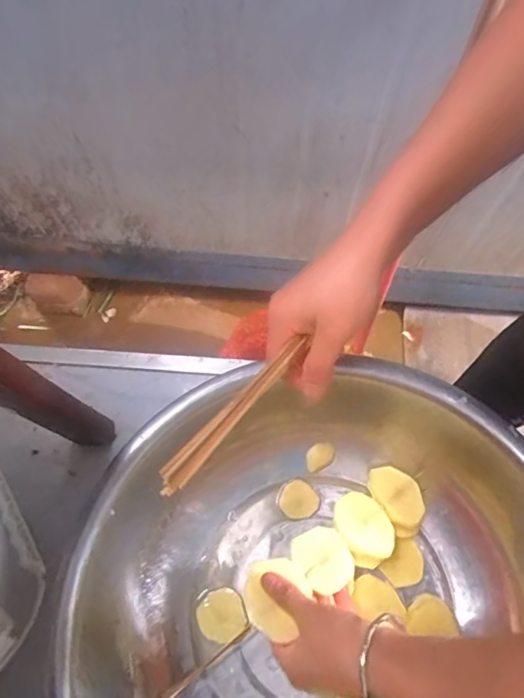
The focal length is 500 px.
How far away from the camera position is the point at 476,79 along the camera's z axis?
315 millimetres

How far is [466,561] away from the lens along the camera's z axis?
446 millimetres

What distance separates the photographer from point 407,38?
60.7 centimetres

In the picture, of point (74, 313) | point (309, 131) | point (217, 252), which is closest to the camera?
point (309, 131)

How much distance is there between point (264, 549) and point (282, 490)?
2.23 inches

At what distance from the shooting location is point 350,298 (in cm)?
33.8

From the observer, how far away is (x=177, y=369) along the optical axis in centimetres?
55.8

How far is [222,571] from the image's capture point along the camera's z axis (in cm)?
46.5

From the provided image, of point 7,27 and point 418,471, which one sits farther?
point 7,27

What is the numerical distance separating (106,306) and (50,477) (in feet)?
2.570

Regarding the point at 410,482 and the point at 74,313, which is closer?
the point at 410,482

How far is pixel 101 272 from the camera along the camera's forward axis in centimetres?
116.3

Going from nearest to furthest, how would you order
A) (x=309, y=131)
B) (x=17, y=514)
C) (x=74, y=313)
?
1. (x=17, y=514)
2. (x=309, y=131)
3. (x=74, y=313)

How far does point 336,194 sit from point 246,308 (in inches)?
17.10

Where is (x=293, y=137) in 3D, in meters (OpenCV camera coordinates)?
(0.048, -0.320, 0.754)

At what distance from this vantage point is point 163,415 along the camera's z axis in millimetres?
410

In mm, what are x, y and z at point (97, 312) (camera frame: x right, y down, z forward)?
(-411, -91, 1246)

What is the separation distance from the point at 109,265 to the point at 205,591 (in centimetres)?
84.5

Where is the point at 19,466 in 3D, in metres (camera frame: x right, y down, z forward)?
(-0.248, 0.120, 0.510)

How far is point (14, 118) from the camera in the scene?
30.02 inches

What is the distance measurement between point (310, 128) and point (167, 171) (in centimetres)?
24.8

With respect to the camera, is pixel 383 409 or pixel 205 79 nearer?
pixel 383 409

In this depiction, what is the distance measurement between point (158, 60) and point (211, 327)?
26.93 inches
